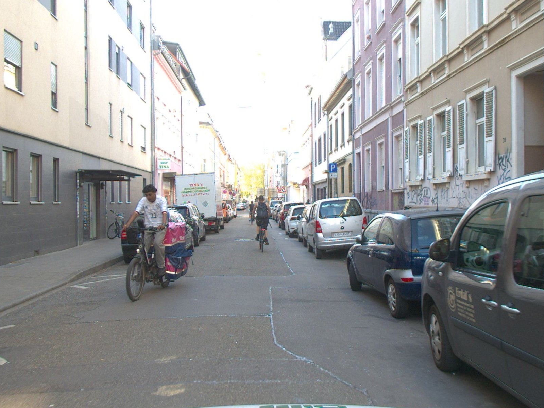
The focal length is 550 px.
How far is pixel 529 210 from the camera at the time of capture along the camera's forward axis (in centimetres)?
363

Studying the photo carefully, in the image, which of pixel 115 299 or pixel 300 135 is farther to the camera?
pixel 300 135

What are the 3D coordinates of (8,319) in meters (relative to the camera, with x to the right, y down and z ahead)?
(-3.88, 1.63, 8.13)

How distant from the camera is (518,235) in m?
3.68

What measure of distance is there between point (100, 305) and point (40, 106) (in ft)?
31.1

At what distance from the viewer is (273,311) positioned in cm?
789

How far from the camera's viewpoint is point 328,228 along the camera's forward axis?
1562 centimetres

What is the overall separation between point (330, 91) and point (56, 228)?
1069 inches

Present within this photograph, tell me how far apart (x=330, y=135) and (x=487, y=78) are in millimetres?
27585

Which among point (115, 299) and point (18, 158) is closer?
point (115, 299)

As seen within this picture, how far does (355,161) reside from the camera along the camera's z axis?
30.0 m

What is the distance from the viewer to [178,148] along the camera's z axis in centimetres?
4664

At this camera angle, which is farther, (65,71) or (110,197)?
(110,197)

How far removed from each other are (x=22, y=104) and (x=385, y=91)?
1418 cm

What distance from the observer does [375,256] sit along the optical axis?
28.1ft

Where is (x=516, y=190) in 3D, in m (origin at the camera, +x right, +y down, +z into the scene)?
(1.72, -0.09, 3.86)

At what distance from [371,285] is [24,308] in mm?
5738

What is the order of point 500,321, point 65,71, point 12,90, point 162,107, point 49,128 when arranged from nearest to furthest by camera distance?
1. point 500,321
2. point 12,90
3. point 49,128
4. point 65,71
5. point 162,107

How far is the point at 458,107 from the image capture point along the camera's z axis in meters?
14.6

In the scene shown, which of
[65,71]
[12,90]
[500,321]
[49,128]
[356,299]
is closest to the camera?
[500,321]

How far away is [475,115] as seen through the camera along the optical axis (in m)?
13.9

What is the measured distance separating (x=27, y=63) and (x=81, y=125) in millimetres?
4959

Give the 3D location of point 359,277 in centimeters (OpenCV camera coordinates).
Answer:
(157, 125, 979)
